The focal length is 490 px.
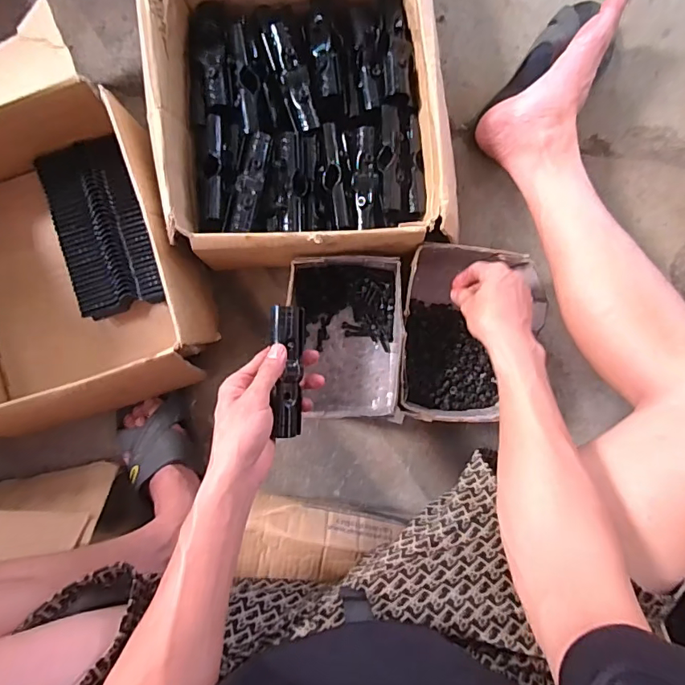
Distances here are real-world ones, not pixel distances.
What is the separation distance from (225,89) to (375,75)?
0.602 ft

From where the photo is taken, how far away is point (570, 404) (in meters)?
0.689

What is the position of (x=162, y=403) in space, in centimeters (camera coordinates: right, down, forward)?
(-23.9, 8.0, 64.7)

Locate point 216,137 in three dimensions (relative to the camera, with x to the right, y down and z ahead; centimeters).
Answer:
(-15.3, -25.0, 59.2)

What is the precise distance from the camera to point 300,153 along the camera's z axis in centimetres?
59.8

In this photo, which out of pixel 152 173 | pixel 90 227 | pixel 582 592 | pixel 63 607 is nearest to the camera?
pixel 582 592

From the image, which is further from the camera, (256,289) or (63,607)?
(256,289)

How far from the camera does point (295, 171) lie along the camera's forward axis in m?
0.582

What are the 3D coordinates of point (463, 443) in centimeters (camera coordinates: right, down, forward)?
(16.2, 13.5, 65.6)

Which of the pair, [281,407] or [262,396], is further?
[281,407]

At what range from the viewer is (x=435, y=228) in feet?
1.795

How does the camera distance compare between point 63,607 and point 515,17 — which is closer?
point 63,607

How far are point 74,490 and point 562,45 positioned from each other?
83.2 centimetres

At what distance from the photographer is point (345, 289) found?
2.164 ft

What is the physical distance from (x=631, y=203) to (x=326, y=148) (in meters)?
0.432

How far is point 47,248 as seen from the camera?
656 millimetres

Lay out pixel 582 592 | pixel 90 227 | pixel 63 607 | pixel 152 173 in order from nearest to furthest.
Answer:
1. pixel 582 592
2. pixel 63 607
3. pixel 152 173
4. pixel 90 227

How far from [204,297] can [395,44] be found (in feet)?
1.271

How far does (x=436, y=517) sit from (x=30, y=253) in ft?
2.053

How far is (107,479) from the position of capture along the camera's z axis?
62.6cm

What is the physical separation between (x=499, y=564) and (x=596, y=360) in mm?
238

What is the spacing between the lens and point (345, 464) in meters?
0.683

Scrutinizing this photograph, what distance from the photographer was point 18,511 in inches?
22.64
